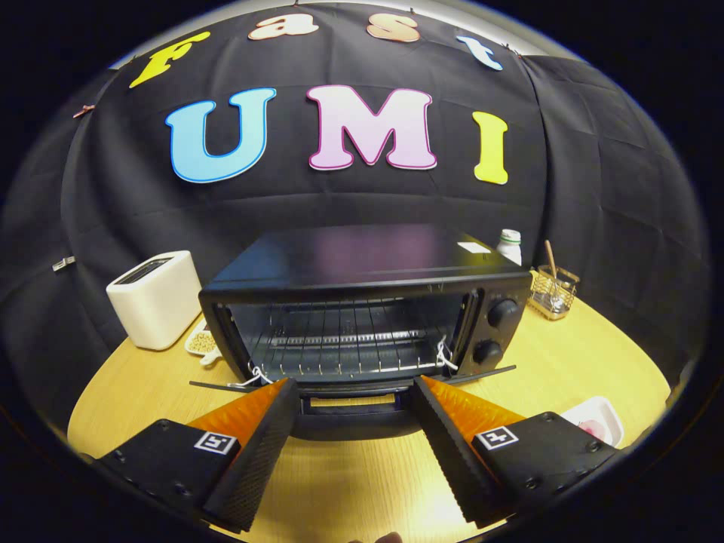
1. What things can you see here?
I can see a black toaster oven, a white toaster, a white bottle, a wire basket holding utensils, a couple of small dishes, colourful letters on a black cloth, and the gripper's fingers over a wooden table.
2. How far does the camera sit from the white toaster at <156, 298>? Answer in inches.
roughly 12.4 in
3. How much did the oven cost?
I can't tell the oven's price from a photo.
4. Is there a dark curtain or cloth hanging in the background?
Yes, a black one.
